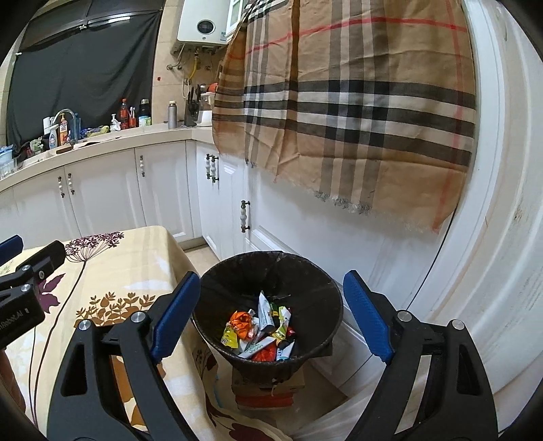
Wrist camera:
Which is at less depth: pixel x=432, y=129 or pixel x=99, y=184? pixel x=432, y=129
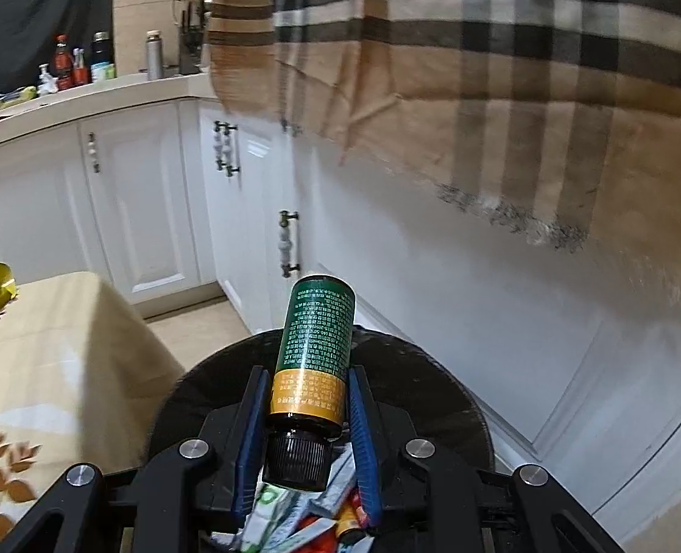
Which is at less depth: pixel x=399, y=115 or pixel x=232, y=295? pixel x=399, y=115
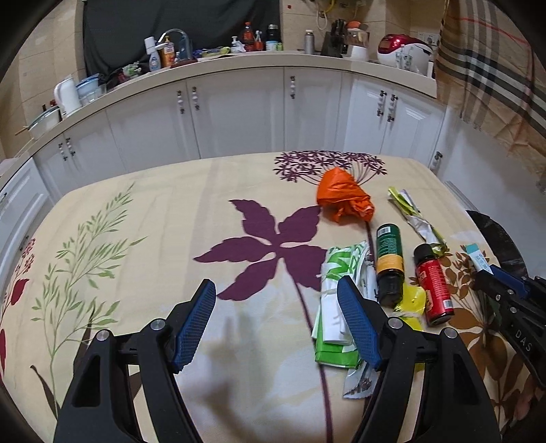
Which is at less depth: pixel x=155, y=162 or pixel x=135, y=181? pixel x=135, y=181
